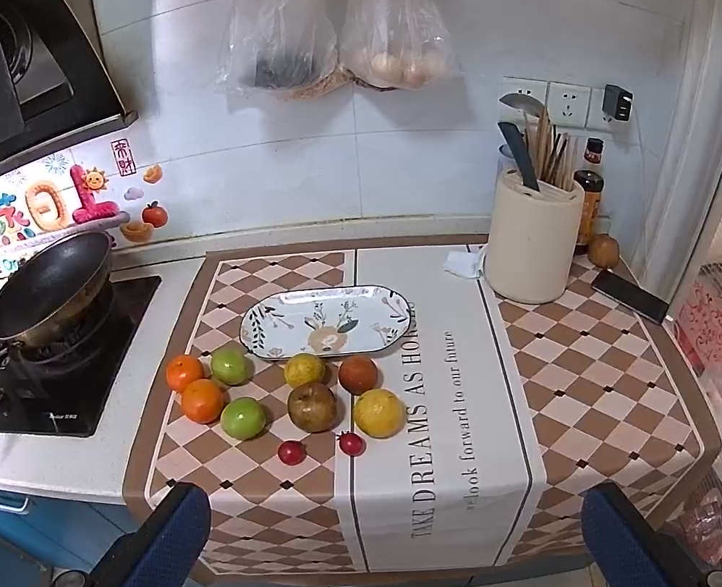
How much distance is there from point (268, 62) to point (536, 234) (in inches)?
19.37

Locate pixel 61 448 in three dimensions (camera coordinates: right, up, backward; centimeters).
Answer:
(-50.2, -23.1, -58.6)

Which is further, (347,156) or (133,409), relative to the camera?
(347,156)

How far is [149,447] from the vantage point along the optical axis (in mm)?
581

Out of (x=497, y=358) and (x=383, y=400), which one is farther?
(x=497, y=358)

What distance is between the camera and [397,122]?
79.1cm

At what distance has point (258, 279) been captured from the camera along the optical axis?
0.864 metres

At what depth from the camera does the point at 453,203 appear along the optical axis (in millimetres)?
899

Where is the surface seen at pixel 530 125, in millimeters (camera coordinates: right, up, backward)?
(262, 276, -644)

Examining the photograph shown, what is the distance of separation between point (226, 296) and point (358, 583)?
59.6cm

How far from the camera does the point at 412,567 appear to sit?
645mm

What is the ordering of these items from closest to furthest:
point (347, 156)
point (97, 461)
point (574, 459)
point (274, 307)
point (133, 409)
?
point (574, 459) < point (97, 461) < point (133, 409) < point (274, 307) < point (347, 156)

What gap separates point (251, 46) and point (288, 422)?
1.807 ft

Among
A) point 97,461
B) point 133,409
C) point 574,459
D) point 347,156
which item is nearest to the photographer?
point 574,459

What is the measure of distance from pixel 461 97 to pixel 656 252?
50.3 centimetres

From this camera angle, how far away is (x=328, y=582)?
0.692m

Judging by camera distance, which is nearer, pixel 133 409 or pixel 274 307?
pixel 133 409

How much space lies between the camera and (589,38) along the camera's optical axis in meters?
0.650

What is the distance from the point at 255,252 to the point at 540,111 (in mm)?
625

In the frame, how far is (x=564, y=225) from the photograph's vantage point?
654mm

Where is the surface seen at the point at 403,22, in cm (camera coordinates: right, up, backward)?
(5.4, 41.6, -58.8)

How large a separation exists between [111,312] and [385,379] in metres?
0.602

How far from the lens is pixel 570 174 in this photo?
674 mm
